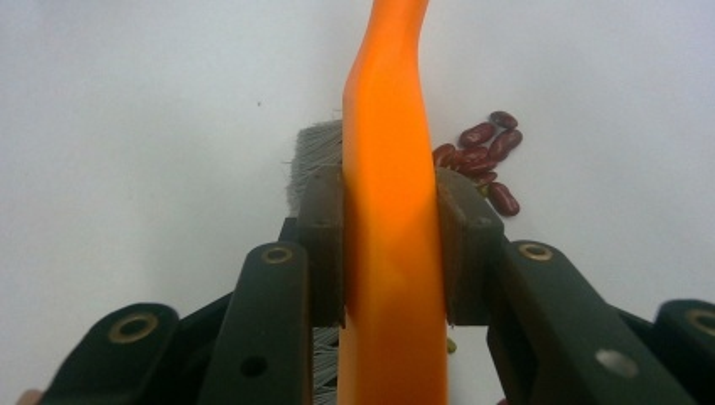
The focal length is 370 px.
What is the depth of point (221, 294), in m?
0.14
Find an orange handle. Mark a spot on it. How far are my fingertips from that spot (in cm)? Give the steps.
Where the fingertips would meet: pixel (385, 230), depth ≈ 11.2 cm
Orange handle: pixel (393, 334), depth ≈ 8.2 cm
Ahead = object depth − fingertip depth = 8.2 − 11.2 = -3.0 cm
Right of the fingertips ≈ -0.1 cm
Down from the fingertips ≈ 2.1 cm
Straight-line distance = √(ahead² + right² + down²) = √((-3.0)² + (-0.1)² + 2.1²) = 3.7 cm
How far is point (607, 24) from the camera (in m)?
0.17
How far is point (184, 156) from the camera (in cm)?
16.5
